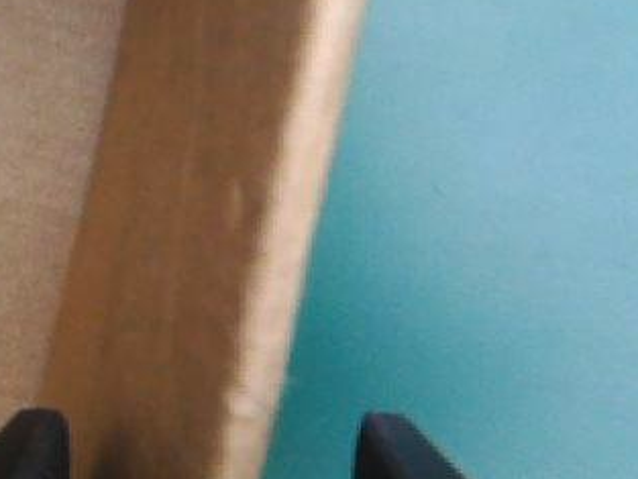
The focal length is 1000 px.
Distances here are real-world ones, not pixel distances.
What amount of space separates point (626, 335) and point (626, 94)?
4.3 centimetres

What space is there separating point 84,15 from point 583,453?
12.0 cm

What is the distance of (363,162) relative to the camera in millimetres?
187

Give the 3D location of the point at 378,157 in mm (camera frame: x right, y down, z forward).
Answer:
(11, -15, 187)

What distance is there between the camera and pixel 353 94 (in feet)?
0.611

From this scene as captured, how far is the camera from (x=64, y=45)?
177mm

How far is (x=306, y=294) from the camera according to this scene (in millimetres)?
188

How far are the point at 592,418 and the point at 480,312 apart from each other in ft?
0.090

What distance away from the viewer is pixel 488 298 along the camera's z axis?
18.9 centimetres

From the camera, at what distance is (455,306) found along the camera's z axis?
0.189m

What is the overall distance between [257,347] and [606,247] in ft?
0.381

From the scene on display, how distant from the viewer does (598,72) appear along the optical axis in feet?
0.613

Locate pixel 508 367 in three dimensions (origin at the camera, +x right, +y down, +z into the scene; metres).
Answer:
(0.034, 0.023, 0.190)

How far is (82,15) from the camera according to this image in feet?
0.582

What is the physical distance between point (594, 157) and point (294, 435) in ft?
0.243

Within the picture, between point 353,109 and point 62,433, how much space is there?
0.312 ft

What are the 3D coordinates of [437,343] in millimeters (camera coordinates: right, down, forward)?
(21, 19, 190)

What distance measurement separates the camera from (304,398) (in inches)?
7.46
